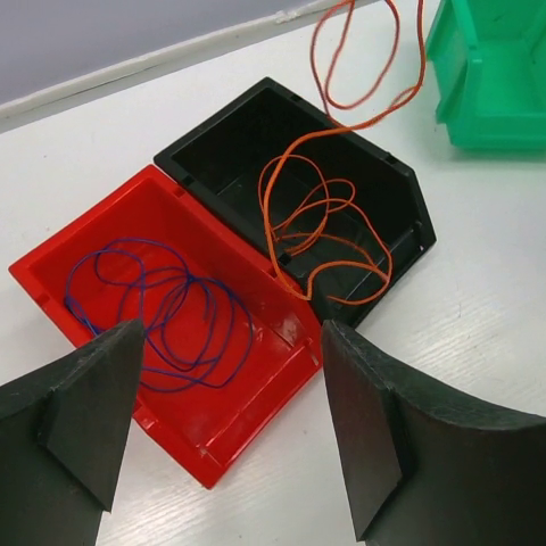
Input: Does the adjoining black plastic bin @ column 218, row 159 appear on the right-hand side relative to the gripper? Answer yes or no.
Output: No
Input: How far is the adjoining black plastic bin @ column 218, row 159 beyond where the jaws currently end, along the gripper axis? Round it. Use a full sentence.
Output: Measured along the approach axis, the fingertips are short of the adjoining black plastic bin @ column 218, row 159 by 9 in.
